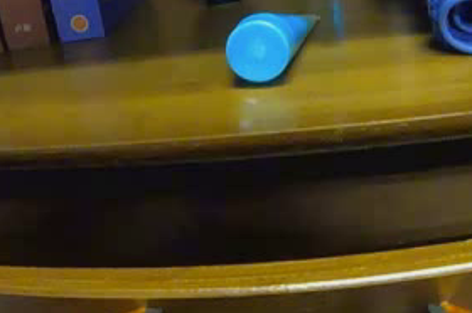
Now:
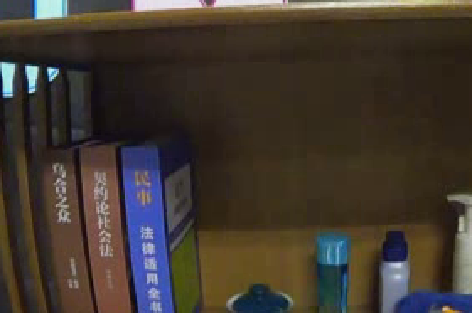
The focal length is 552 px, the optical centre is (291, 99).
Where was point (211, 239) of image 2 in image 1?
out of view
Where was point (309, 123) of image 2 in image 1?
out of view
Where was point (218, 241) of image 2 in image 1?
out of view
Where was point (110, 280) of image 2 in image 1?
out of view
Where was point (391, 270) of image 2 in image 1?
out of view
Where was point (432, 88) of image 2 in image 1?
out of view
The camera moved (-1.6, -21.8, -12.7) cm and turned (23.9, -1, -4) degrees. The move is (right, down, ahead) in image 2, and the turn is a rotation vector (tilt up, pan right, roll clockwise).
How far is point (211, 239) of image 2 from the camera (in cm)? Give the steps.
In image 1: out of view, so can't triangulate
Depth by eye ≈ 67.3 cm
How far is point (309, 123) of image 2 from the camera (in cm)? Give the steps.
In image 1: out of view, so can't triangulate
Depth by eye ≈ 66.9 cm
